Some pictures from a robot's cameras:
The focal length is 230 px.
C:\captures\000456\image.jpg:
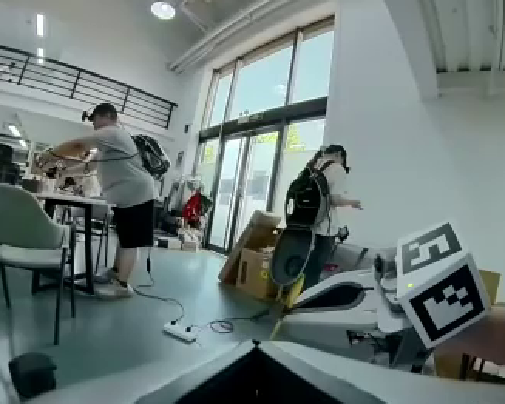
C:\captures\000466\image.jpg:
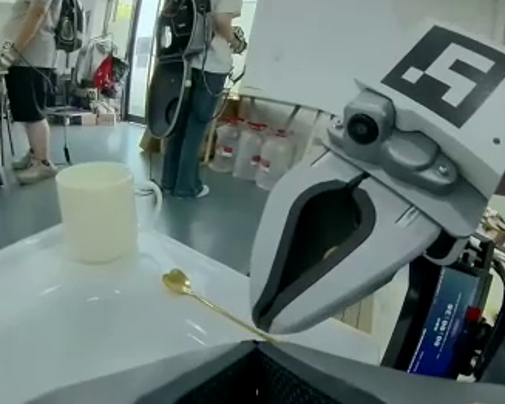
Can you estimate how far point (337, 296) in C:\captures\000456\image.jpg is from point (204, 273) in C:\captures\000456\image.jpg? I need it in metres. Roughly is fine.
2.9
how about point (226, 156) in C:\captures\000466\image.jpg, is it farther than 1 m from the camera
Yes
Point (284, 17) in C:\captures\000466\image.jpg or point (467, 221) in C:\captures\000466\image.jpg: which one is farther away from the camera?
point (284, 17) in C:\captures\000466\image.jpg
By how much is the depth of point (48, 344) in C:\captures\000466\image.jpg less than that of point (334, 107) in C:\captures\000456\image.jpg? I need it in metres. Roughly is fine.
2.7
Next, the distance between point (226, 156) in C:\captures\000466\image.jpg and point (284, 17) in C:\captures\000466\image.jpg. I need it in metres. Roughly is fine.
1.6
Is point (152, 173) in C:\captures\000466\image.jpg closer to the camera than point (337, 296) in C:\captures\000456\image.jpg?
No
